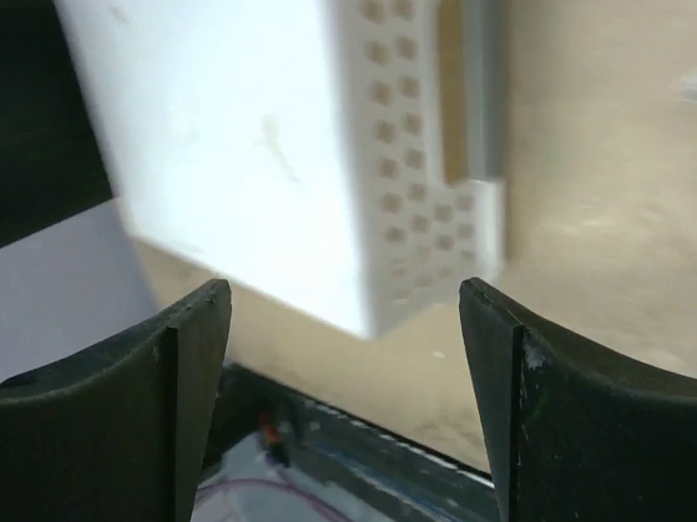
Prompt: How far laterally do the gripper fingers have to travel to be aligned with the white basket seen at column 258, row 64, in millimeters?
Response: Left 34 millimeters

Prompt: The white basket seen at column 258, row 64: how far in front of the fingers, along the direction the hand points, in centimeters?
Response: 9.0 centimeters

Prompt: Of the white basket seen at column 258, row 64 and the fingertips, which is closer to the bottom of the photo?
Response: The fingertips

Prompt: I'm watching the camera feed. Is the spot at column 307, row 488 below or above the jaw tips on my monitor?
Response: Below

